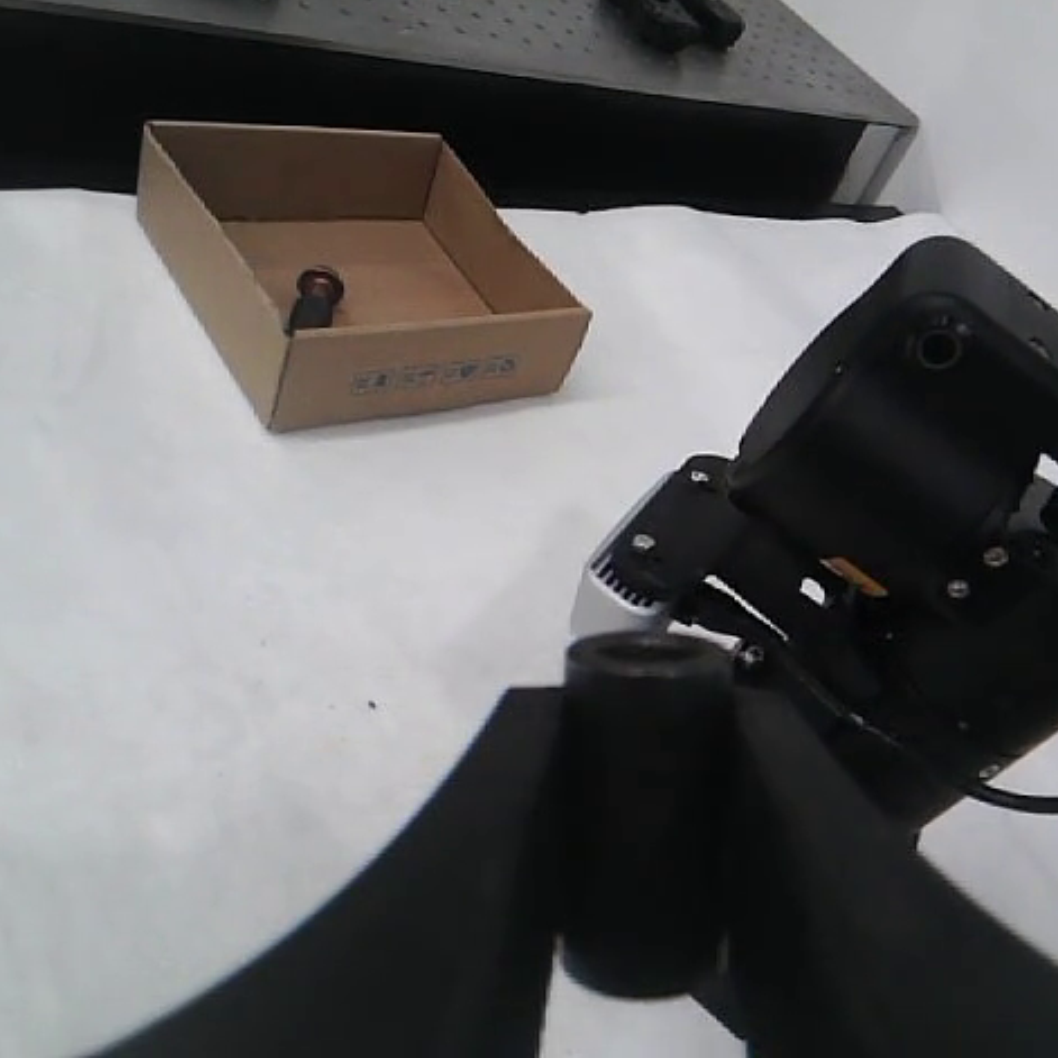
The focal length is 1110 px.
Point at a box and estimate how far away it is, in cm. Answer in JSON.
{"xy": [405, 351], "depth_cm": 45.3}
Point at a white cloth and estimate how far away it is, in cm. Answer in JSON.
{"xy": [216, 641], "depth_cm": 36.3}
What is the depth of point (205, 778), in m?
0.329
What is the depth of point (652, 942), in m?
0.106
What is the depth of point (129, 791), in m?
0.317
